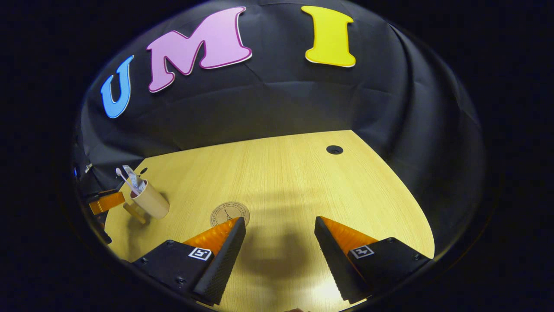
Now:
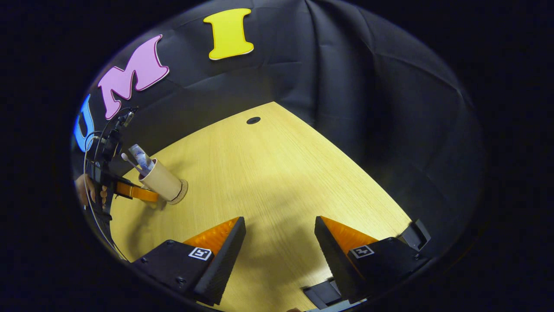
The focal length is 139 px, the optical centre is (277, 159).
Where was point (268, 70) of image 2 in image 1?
[360, 95]
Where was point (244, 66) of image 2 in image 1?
[337, 81]
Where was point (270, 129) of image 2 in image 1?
[358, 167]
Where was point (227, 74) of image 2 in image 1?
[318, 85]
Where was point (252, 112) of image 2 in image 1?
[329, 137]
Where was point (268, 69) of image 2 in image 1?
[360, 93]
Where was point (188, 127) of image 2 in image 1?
[251, 132]
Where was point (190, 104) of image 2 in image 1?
[264, 106]
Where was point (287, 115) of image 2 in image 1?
[371, 152]
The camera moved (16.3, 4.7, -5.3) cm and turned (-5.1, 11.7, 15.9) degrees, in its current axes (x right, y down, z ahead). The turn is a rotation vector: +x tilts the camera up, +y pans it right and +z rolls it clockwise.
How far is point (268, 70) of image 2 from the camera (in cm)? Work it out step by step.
Match in image 1: (360, 95)
Lens distortion: too large to triangulate
Depth by eye ≈ 45.1 cm
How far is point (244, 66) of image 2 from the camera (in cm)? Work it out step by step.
Match in image 1: (337, 81)
Lens distortion: too large to triangulate
Depth by eye ≈ 40.6 cm
